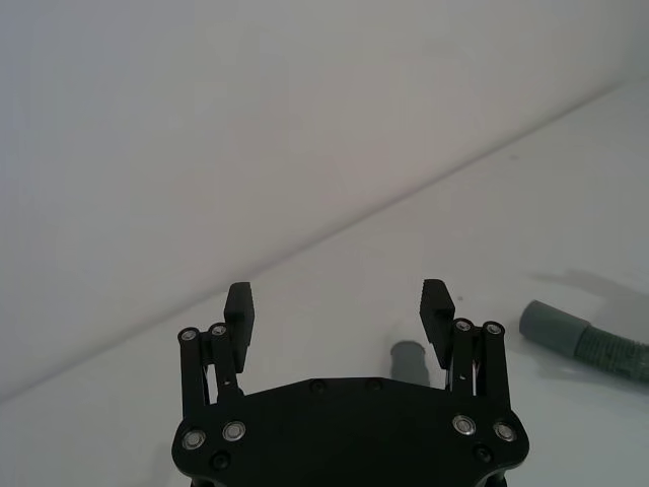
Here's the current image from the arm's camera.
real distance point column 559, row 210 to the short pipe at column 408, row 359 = 258 mm
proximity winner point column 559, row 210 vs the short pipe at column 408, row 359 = The short pipe at column 408, row 359
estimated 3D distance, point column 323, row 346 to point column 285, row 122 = 191 mm
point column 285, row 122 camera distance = 345 mm
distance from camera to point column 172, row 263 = 356 mm
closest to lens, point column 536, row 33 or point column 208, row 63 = Point column 208, row 63
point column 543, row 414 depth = 245 mm
